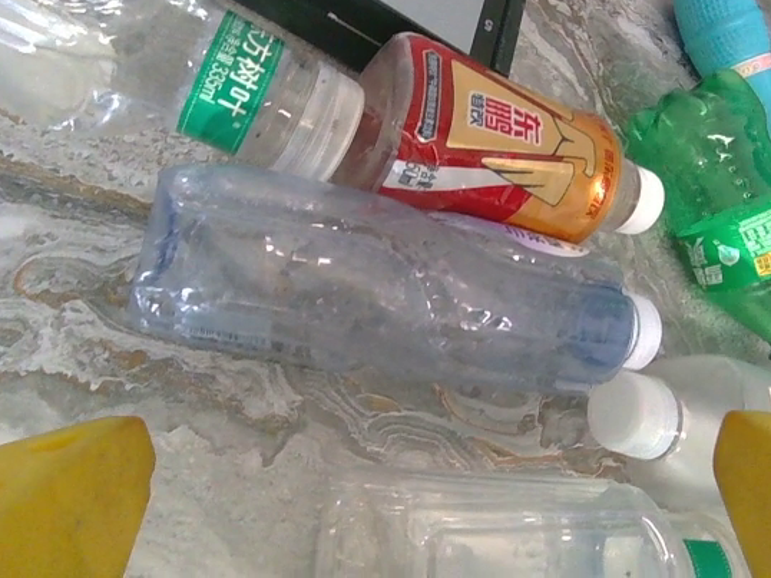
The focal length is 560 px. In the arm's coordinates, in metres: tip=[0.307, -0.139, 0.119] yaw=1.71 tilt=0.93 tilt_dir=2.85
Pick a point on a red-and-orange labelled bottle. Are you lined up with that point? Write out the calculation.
Red-and-orange labelled bottle: pixel (502, 141)
Where the gripper would land, going straight down: (270, 449)
Gap right in the image ~ 0.052 m
Gap up in the image ~ 0.094 m
Image right, in the arm's axes = (cos(yaw), sin(yaw)) = (cos(1.71), sin(1.71)) = (-0.139, 0.990)
Image up, in the arm's axes = (-sin(yaw), cos(yaw)) = (-0.990, -0.139)
Move = gap right * image right + gap up * image up = 0.052 * (-0.139, 0.990) + 0.094 * (-0.990, -0.139) = (-0.100, 0.038) m
New position = tip + move = (0.307, -0.139) + (-0.100, 0.038) = (0.207, -0.101) m
Length of the move = sqrt((-0.100)**2 + 0.038**2) = 0.107 m
Lined up (within 0.02 m)? 0.107 >= 0.02, so no
